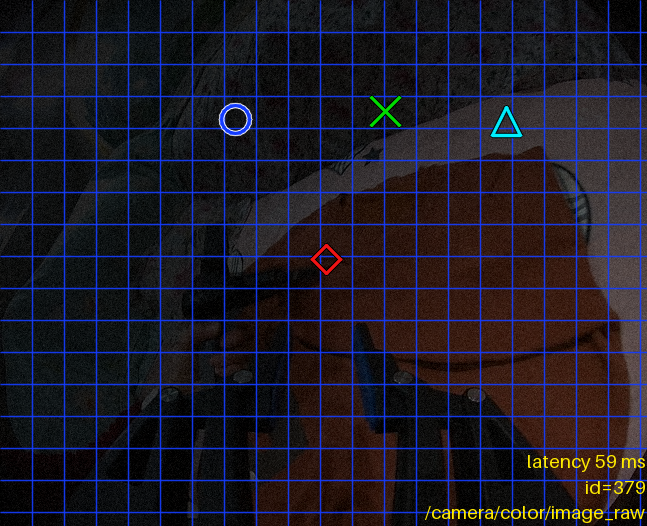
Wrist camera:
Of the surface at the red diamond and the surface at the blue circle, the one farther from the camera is the surface at the blue circle.
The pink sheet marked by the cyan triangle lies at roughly 0.23 m from the camera.
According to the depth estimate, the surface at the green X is 0.36 m from the camera.
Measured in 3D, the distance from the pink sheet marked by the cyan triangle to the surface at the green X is 0.21 m.
